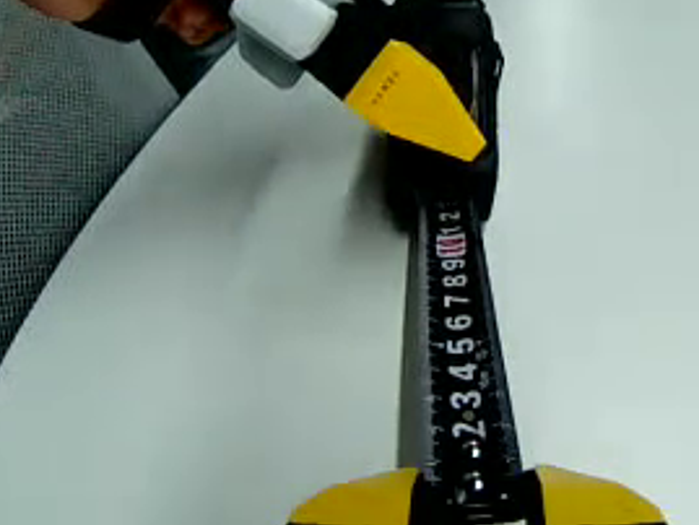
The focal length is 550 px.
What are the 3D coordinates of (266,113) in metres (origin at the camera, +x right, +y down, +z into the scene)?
(-0.057, -0.095, 0.346)

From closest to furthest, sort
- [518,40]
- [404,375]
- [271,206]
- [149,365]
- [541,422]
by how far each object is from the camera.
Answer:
[541,422] < [404,375] < [149,365] < [271,206] < [518,40]

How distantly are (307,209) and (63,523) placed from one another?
0.178m

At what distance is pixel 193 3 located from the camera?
0.218m

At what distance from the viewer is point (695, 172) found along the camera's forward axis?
0.227 m

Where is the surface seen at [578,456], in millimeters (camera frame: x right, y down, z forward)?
(65, 60, 148)

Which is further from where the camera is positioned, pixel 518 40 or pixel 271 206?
pixel 518 40

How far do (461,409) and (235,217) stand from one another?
0.171 m

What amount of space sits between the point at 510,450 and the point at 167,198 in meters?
0.235

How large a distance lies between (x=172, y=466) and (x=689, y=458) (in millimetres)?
167

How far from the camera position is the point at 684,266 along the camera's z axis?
189 mm

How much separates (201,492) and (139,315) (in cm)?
9.3

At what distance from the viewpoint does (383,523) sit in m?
0.086

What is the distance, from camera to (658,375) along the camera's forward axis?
6.26 inches

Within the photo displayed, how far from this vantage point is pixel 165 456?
0.178m

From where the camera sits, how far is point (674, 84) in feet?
0.955

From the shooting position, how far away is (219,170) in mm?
306

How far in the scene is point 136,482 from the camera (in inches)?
6.77

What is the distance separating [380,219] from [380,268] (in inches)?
1.26

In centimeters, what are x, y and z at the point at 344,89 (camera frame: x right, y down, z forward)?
(-0.3, -6.0, 18.6)

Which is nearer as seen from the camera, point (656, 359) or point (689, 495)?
point (689, 495)

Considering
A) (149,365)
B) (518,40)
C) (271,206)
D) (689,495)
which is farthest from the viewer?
(518,40)

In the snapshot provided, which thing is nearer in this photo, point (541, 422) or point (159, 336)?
point (541, 422)
